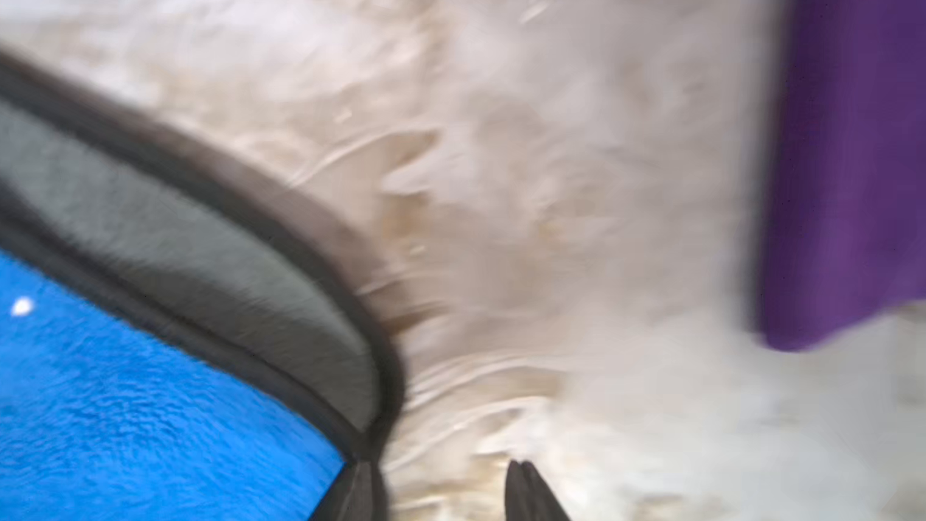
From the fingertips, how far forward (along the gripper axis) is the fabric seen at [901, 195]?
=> 8.4 centimetres
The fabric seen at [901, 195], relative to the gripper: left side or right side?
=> right
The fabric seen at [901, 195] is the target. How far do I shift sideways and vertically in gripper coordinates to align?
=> right: 17.2 centimetres; up: 3.6 centimetres
